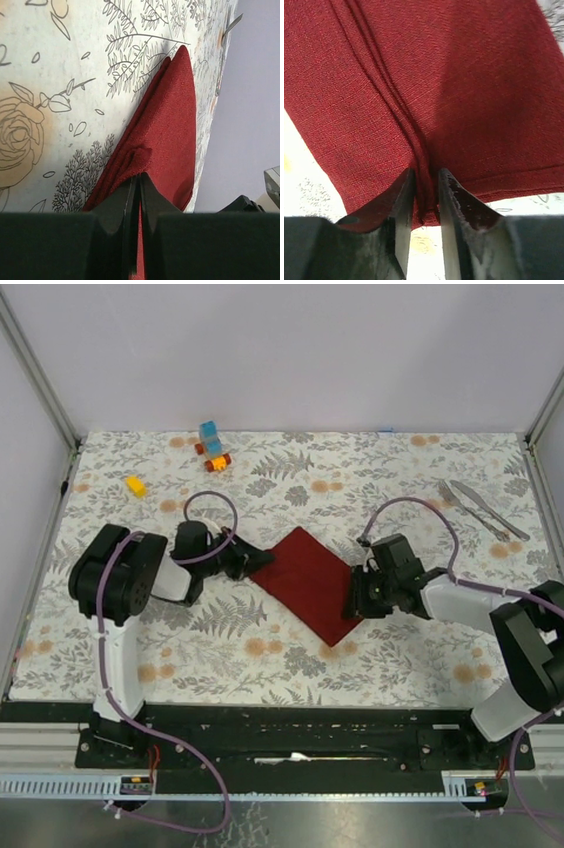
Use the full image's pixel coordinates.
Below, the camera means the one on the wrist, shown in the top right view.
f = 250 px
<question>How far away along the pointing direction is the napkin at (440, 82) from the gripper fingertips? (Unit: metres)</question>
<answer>0.023</answer>
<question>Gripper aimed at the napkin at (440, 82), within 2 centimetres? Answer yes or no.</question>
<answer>No.</answer>
